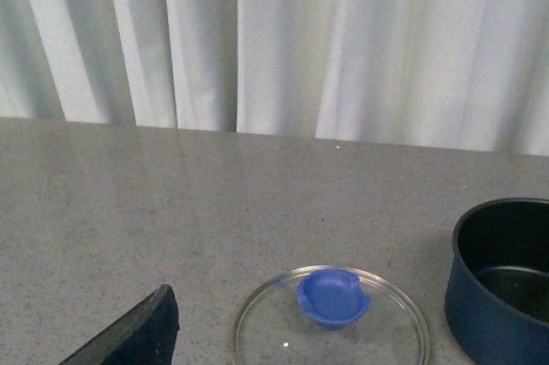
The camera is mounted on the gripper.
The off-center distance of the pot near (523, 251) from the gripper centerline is 0.20 m to the right.
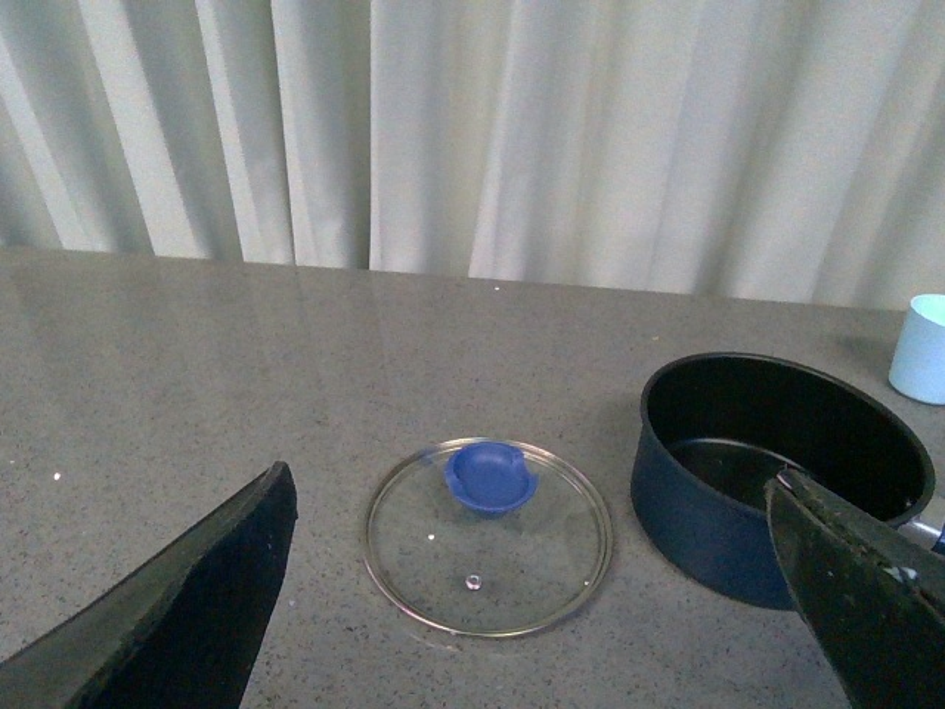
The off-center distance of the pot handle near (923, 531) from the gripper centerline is 0.25 m to the right.
